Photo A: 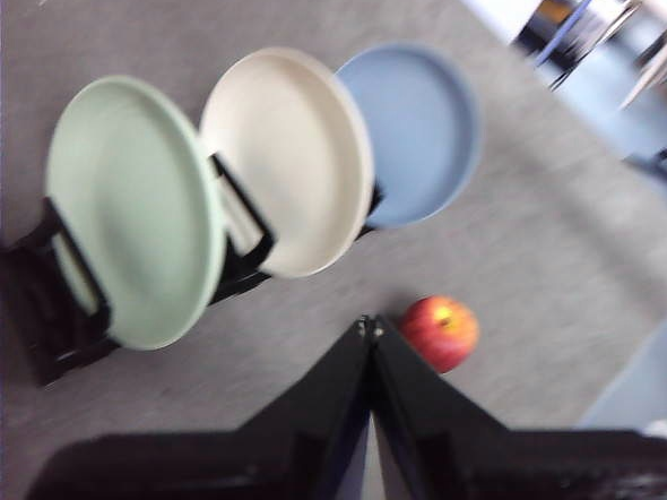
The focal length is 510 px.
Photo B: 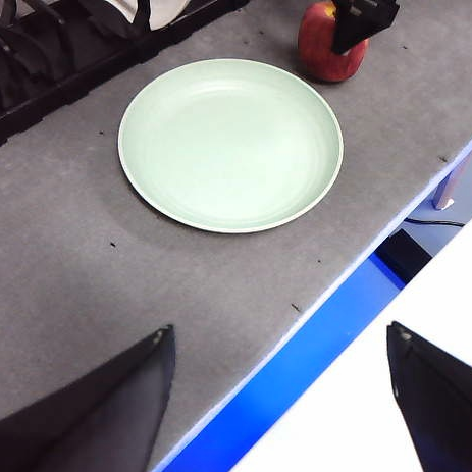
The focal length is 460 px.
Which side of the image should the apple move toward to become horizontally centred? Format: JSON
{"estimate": "left"}
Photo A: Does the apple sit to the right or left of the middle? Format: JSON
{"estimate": "right"}
